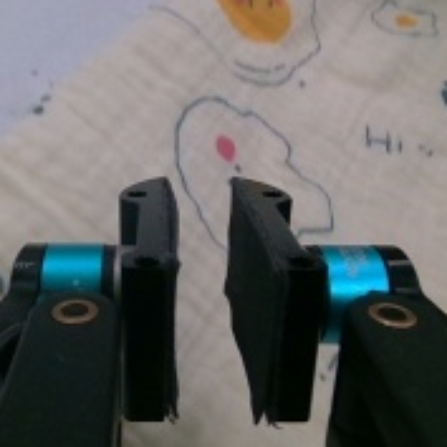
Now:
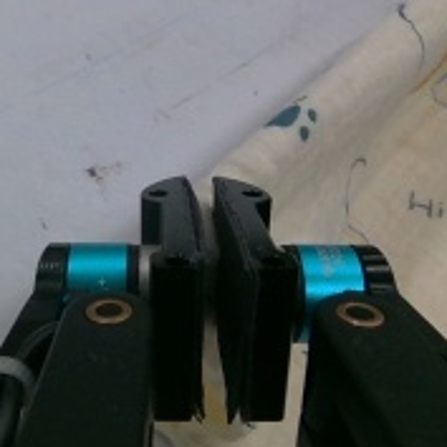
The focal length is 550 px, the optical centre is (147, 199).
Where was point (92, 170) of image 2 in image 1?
out of view
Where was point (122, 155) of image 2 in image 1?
out of view
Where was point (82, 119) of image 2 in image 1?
out of view
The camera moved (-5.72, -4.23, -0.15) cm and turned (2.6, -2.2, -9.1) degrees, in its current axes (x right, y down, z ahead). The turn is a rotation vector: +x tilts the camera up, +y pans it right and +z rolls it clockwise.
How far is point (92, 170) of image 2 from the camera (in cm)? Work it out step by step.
Same point in image 1: out of view, so can't triangulate
Depth ≈ 18.8 cm
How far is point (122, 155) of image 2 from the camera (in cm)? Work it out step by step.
Same point in image 1: out of view, so can't triangulate
Depth ≈ 19.5 cm
